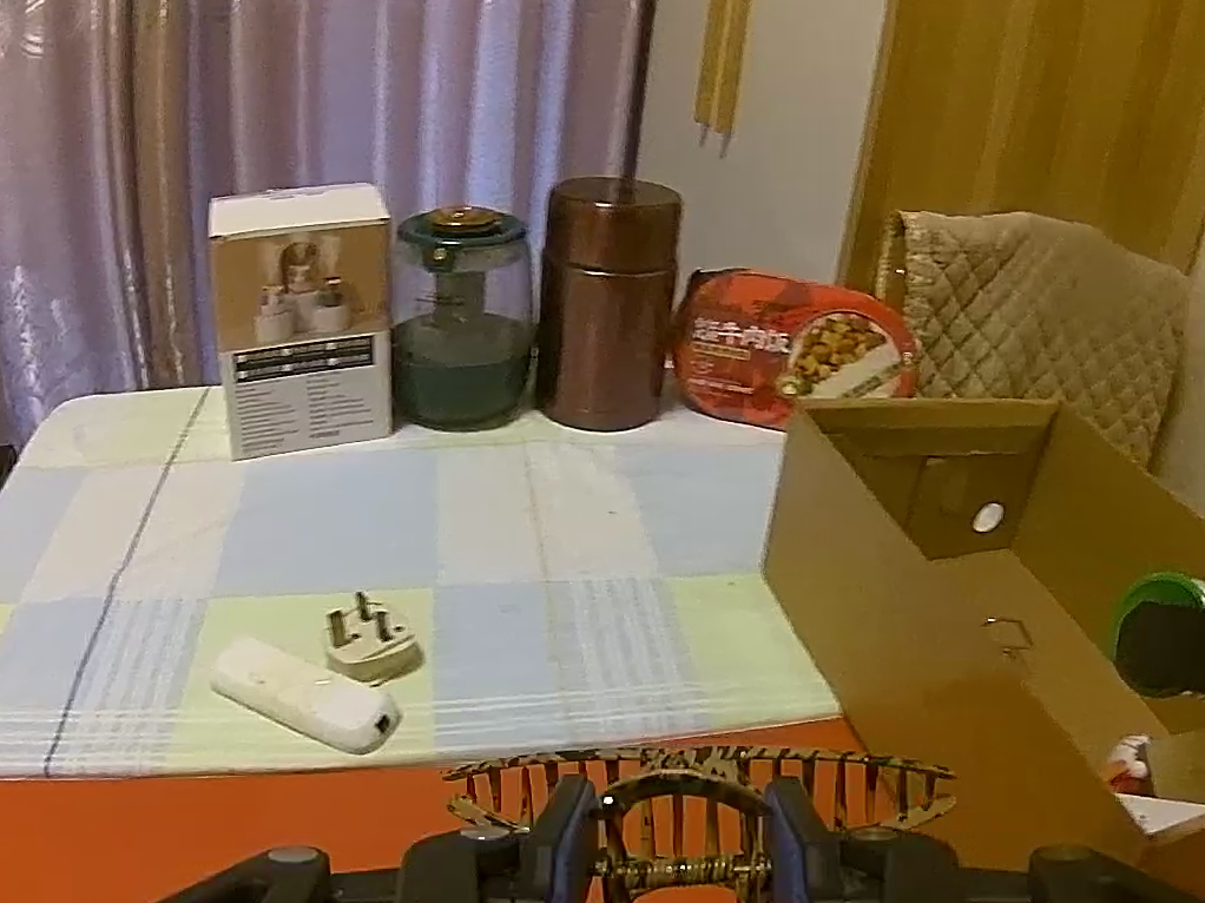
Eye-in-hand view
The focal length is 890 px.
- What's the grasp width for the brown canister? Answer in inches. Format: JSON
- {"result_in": 4.1}
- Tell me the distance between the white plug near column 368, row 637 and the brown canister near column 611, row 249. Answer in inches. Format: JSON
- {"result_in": 14.1}
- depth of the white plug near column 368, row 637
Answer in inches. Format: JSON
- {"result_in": 18.7}
